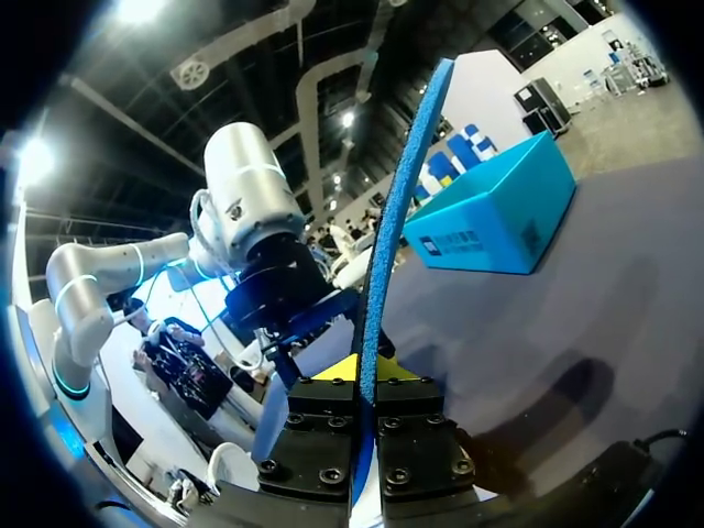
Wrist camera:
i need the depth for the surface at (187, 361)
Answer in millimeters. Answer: The surface at (187, 361) sits 1065 millimeters from the camera.
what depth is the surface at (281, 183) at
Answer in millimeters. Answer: The surface at (281, 183) lies at roughly 235 millimeters from the camera.
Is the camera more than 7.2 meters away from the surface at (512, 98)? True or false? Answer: false
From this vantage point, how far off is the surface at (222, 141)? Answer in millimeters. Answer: The camera is separated from the surface at (222, 141) by 220 millimeters.
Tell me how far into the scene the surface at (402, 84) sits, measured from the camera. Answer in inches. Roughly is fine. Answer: The distance between the lens and the surface at (402, 84) is 207 inches.
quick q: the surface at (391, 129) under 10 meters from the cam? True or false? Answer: true
